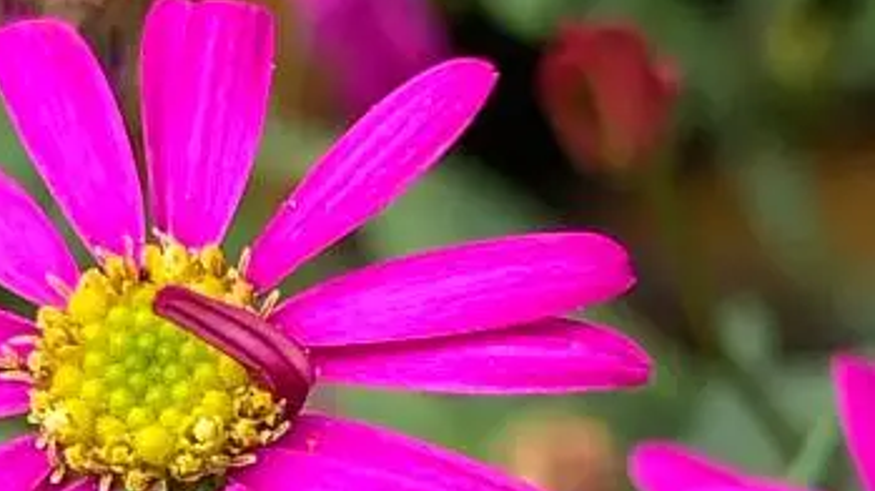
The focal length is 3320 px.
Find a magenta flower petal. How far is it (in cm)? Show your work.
Location: (460, 289)
Edge pixels: (277, 319), (630, 261)
Apparent size = sqrt((630 - 277)**2 + (319 - 261)**2) = 358 px
Real size ~ 1.3 cm
Depth = focal length * real size / apparent size = 3320 * 1.3 / 358 = 12.1 cm
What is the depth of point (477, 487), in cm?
11.8
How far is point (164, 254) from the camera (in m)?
0.13
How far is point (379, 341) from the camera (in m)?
0.12
